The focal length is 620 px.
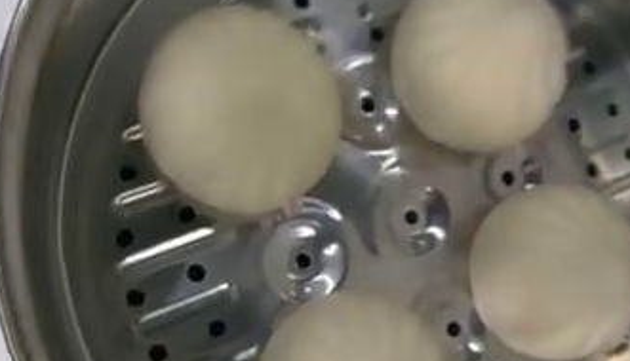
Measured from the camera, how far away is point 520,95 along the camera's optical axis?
24.2 centimetres

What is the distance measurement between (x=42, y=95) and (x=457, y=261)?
0.563ft

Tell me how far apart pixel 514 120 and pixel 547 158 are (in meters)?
0.048

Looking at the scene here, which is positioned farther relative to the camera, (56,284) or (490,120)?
(490,120)

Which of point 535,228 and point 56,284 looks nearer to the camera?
point 56,284

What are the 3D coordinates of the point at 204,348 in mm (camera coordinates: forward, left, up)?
(241, 43, -66)

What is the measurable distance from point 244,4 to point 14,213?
0.137m

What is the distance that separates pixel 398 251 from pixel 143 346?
110 millimetres

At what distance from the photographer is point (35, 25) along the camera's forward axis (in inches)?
7.29

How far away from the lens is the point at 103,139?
24.1 centimetres

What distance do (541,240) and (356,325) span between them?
82 mm

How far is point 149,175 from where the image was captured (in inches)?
9.76

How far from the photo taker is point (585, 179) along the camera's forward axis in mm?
285

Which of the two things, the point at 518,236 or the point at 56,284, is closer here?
the point at 56,284

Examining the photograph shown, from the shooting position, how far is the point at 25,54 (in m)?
0.183

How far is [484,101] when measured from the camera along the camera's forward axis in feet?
0.796

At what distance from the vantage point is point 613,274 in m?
0.229

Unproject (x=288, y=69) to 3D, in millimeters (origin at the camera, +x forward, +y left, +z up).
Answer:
(221, 9, 38)

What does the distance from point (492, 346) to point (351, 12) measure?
158 millimetres

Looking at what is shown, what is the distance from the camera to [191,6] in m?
0.261

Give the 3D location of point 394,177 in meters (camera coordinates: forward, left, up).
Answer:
(0.267, -0.035, 0.001)
